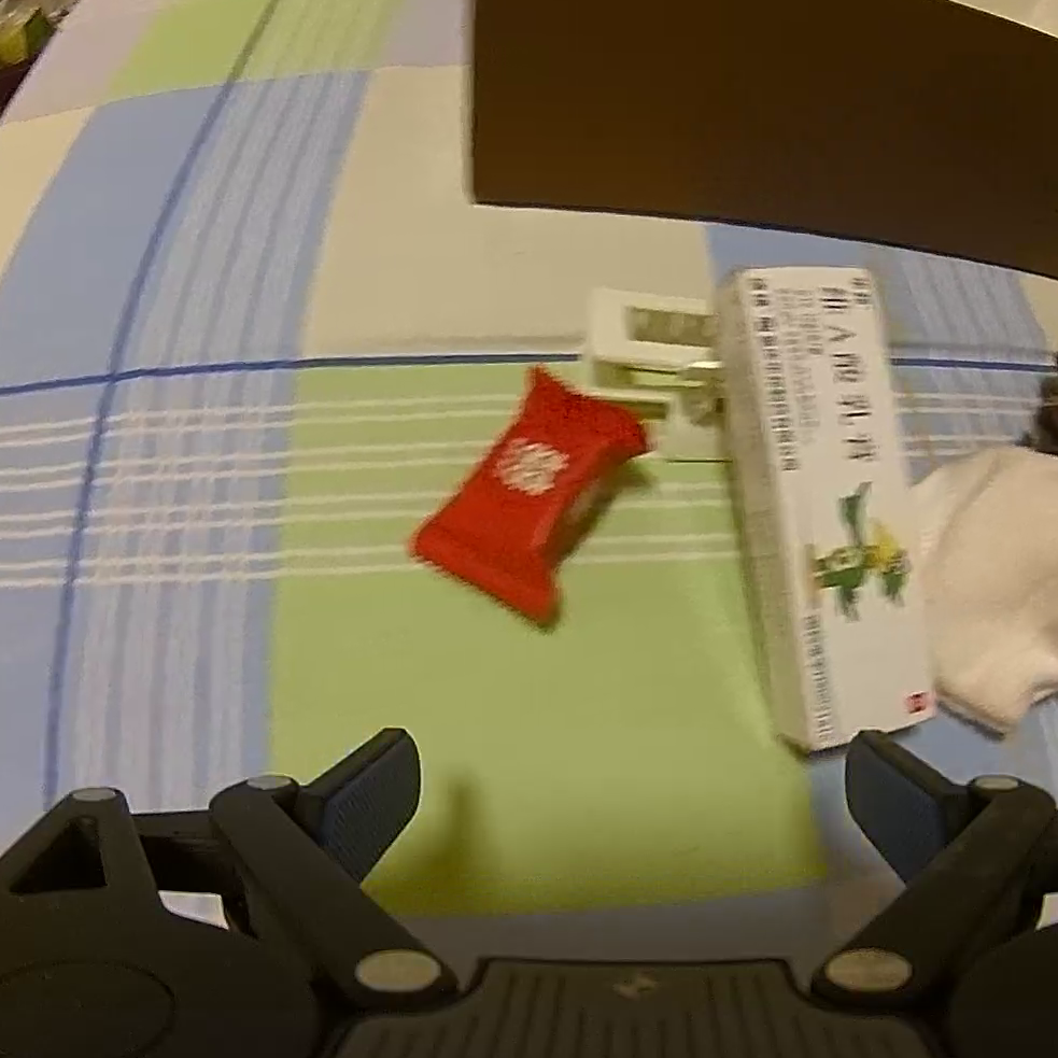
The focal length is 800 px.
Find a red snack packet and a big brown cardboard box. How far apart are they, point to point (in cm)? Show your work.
Red snack packet: pixel (532, 501), depth ≈ 21.5 cm
Big brown cardboard box: pixel (763, 81), depth ≈ 23.1 cm
Difference across the image ≈ 15.8 cm
Depth difference = 23.1 - 21.5 = 1.6 cm
Distance = √(difference across the image² + depth difference²) = √(15.8² + 1.6²) = 15.9 cm
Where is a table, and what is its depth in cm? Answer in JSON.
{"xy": [150, 318], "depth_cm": 24.3}
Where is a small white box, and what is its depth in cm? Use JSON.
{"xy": [645, 350], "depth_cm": 23.9}
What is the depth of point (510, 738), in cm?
21.0
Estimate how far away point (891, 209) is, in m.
0.288
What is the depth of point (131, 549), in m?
0.211
